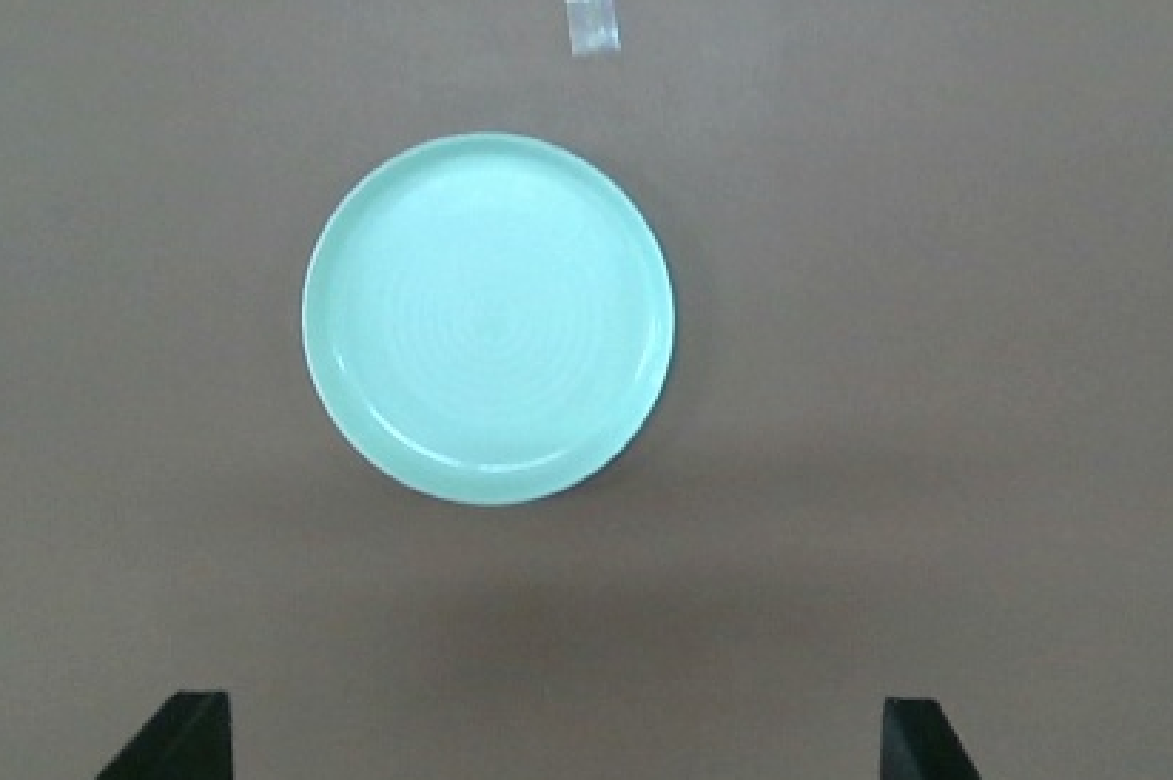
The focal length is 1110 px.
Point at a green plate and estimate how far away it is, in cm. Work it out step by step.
Pixel: (488, 320)
Opposite edges: (300, 320), (676, 320)
Apparent size = 676 - 300 = 376 px
Real size ≈ 18.7 cm
Depth = focal length · real size / apparent size = 1110 · 18.7 / 376 = 55.2 cm
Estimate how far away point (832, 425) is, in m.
0.567
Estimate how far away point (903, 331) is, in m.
0.564
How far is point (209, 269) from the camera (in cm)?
55.9
